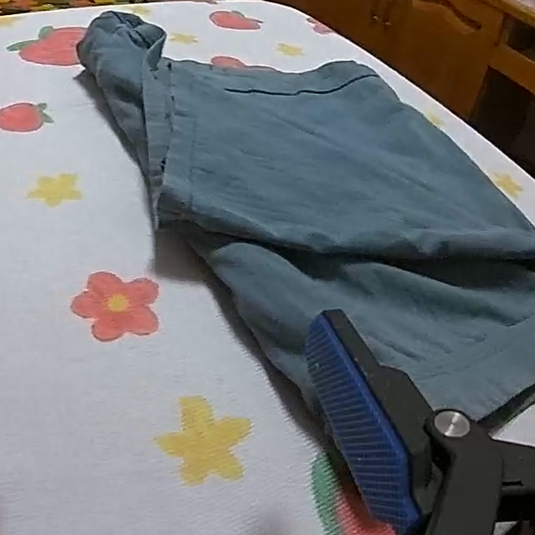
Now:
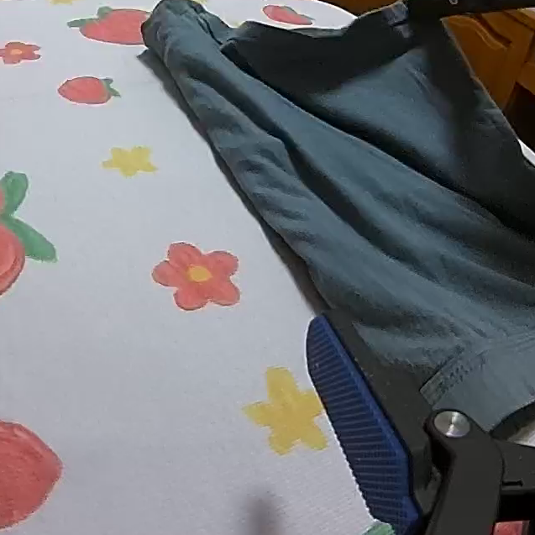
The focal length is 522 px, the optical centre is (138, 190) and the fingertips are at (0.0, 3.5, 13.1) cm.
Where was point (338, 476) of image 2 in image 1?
[252, 506]
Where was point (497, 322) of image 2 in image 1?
[436, 339]
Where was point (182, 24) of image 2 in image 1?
[113, 43]
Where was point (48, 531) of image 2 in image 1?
out of view
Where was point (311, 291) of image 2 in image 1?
[233, 316]
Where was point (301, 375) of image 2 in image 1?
[221, 401]
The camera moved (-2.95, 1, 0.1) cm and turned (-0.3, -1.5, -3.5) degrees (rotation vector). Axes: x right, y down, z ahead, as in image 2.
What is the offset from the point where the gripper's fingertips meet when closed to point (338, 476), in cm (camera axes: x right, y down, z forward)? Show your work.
Match in image 1: (252, 506)
Lens distortion: too large to triangulate
Depth by eye ≈ 13.7 cm
Right of the camera ≈ 6.3 cm
Down from the camera ≈ 9.0 cm
From the fingertips = (right, down, depth) − fingertips = (6.3, 9.0, 13.7) − (0.0, 3.5, 13.1) = (6.3, 5.5, 0.6) cm
Between the fingers? no
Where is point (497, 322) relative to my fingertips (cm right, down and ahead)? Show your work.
Match in image 1: (436, 339)
Lens distortion: too large to triangulate
Depth by eye ≈ 17.9 cm
Right of the camera ≈ 15.3 cm
Down from the camera ≈ 5.7 cm
From the fingertips = (right, down, depth) − fingertips = (15.3, 5.7, 17.9) − (0.0, 3.5, 13.1) = (15.3, 2.2, 4.8) cm
Between the fingers? no
